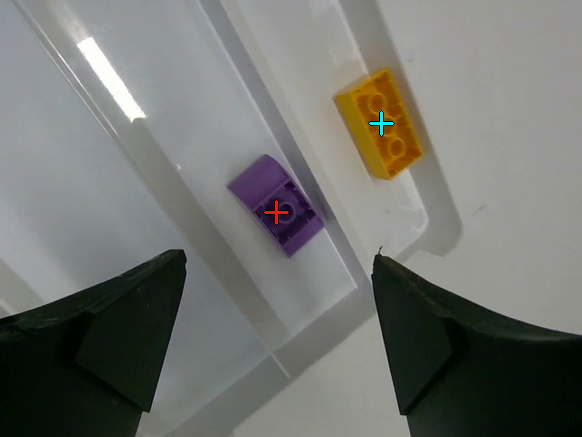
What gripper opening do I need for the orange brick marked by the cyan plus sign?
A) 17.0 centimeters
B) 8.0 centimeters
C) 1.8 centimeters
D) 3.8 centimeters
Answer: D
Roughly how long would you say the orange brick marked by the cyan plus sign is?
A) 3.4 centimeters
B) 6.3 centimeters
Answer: B
